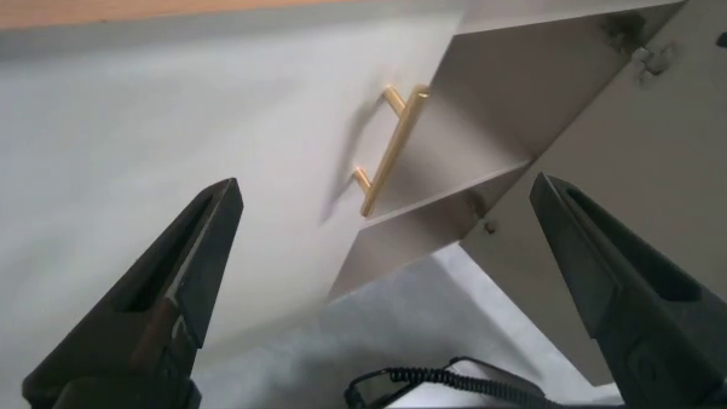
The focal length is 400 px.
From the camera's point of view, which is nearer: the brass handle near <391, 148> or the spot at <609, 149>?
the brass handle near <391, 148>

distance from camera to the spot at <353, 76> in centimetres?
~25.3 centimeters

What's the z-distance of the spot at <29, 312> from the camera in centimetres?
~27.3 centimeters

Out of the spot at <115, 238> and the spot at <380, 116>, which is closer in?
the spot at <115, 238>

What depth would a depth sensor at the camera report for the spot at <609, 74> in centimetres?
~53.2 centimeters

Please report the distance between the lens and the spot at <270, 294>. I need it in centimetres.
~51.5 centimeters

